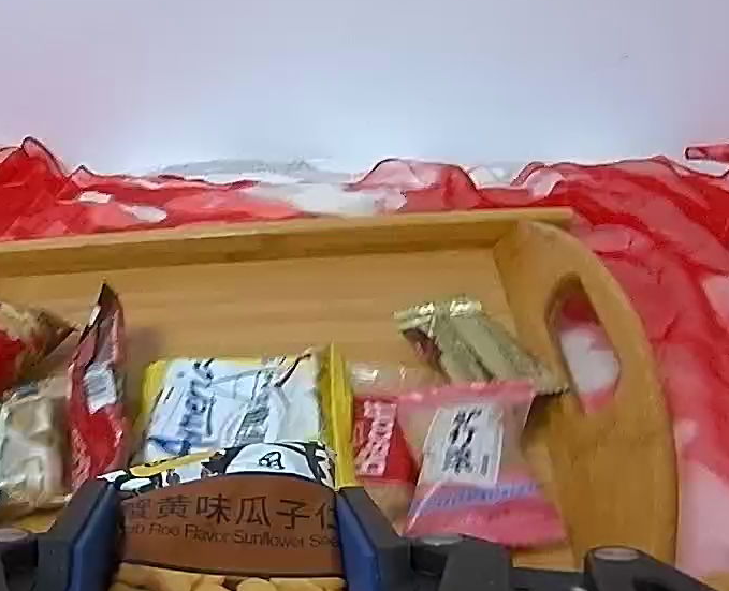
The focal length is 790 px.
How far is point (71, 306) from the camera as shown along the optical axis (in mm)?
377

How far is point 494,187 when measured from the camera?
50.9 cm

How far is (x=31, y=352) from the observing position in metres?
0.30

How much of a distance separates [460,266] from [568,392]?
0.12 meters

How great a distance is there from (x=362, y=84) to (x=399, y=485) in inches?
18.10

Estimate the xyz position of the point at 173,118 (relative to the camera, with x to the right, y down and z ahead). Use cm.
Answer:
(-16.1, -15.3, 66.4)

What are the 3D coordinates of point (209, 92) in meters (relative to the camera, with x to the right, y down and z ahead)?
(-0.127, -0.172, 0.651)

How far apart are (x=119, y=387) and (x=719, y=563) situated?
8.15 inches

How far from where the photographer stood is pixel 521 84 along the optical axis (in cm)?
62.9

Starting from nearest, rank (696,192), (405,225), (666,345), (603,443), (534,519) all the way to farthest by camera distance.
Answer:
1. (534,519)
2. (603,443)
3. (666,345)
4. (405,225)
5. (696,192)

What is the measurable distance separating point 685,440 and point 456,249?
0.17m

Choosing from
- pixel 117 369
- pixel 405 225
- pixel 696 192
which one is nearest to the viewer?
pixel 117 369

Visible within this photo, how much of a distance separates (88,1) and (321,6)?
0.20 meters

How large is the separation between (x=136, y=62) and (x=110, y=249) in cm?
30.2

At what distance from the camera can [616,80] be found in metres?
0.62

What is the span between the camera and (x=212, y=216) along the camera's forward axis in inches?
19.72

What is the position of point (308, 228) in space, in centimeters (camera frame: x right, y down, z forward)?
(-2.8, -3.3, 40.0)

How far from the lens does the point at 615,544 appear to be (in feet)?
0.68

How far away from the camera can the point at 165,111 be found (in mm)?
662

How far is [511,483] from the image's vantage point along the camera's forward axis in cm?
22.1

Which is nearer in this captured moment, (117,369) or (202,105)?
(117,369)

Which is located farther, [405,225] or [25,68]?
[25,68]
